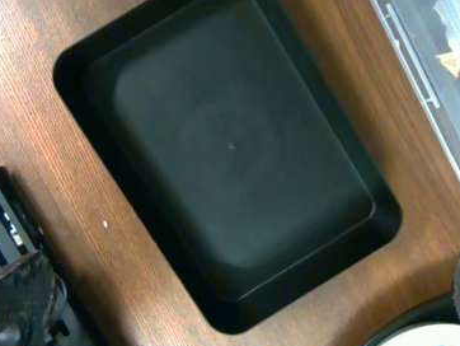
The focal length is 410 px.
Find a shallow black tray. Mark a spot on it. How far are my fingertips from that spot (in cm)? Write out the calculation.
Where the fingertips would meet: at (254, 273), depth: about 9.5 cm
Shallow black tray: at (203, 107), depth: about 36.6 cm
Forward = object depth - fingertip depth = 36.6 - 9.5 = 27.1 cm
Right of the fingertips: about -4.8 cm
Down from the fingertips: about -5.1 cm
Distance = sqrt(forward^2 + right^2 + down^2) = sqrt(27.1^2 + (-4.8)^2 + (-5.1)^2) = 28.0 cm
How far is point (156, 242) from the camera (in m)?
0.344
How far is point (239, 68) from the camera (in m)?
0.365
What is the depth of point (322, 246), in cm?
38.0
